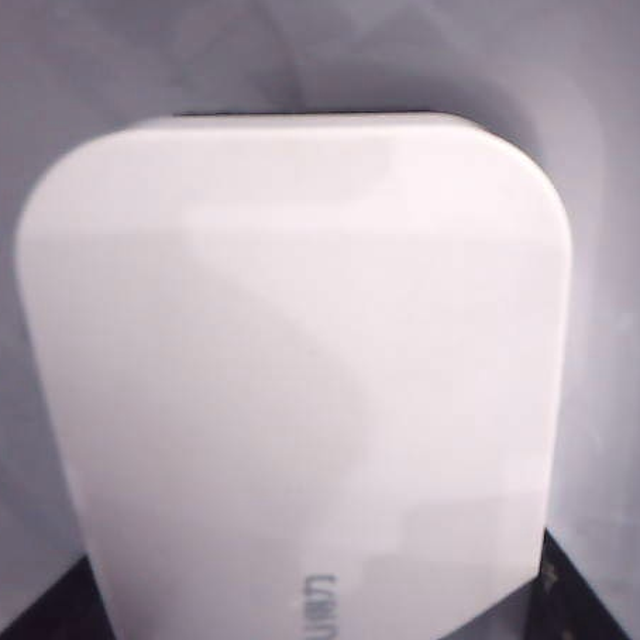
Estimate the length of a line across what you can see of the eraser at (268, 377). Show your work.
Actual size ≈ 6.2 cm
Edges: (40, 377), (560, 377)
Size in pixels = 560 − 40 = 520 px
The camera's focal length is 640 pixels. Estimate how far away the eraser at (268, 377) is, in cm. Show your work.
Distance from the camera = focal length × actual size / size in pixels = 640 × 6.2 / 520 = 7.6 cm
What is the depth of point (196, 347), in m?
0.075
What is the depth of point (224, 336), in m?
0.075
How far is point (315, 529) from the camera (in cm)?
8.5
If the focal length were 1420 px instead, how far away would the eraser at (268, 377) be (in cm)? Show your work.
Distance from the camera = focal length × actual size / size in pixels = 1420 × 6.2 / 520 = 16.9 cm
